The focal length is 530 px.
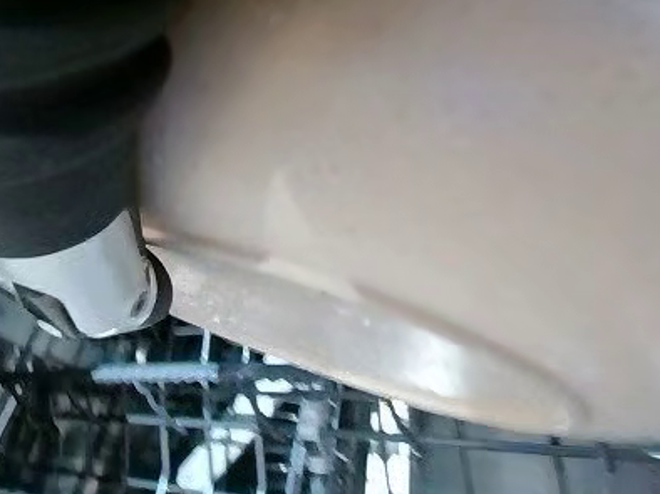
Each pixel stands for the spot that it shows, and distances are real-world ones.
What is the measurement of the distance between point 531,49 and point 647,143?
0.020 metres

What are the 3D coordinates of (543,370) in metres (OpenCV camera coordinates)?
(0.035, 0.021, 0.097)

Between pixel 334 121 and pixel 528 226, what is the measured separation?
3.1 cm

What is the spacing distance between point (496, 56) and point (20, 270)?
0.287 feet

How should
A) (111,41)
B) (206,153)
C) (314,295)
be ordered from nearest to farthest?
(111,41), (206,153), (314,295)

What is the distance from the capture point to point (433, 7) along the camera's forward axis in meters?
0.069

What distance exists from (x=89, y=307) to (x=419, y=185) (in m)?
0.075

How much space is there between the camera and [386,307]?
8.8 centimetres

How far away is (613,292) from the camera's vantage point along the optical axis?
0.276 ft

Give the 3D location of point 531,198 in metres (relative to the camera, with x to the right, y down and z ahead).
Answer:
(0.027, -0.007, 0.077)

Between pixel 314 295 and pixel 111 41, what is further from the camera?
pixel 314 295

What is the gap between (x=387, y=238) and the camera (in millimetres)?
82

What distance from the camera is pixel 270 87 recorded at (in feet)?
0.242

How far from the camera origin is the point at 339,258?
8.4 centimetres

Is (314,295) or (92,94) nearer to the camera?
(92,94)

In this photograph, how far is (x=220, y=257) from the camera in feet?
0.302

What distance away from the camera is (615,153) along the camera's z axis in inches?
2.97

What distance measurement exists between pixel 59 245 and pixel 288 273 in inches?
1.60

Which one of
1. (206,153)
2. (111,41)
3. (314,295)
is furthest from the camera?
(314,295)

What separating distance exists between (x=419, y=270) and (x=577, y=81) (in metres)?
0.032

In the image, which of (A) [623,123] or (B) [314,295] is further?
(B) [314,295]

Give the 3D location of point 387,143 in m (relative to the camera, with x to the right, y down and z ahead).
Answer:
(0.008, -0.014, 0.075)

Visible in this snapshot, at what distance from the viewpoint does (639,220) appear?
0.259 feet
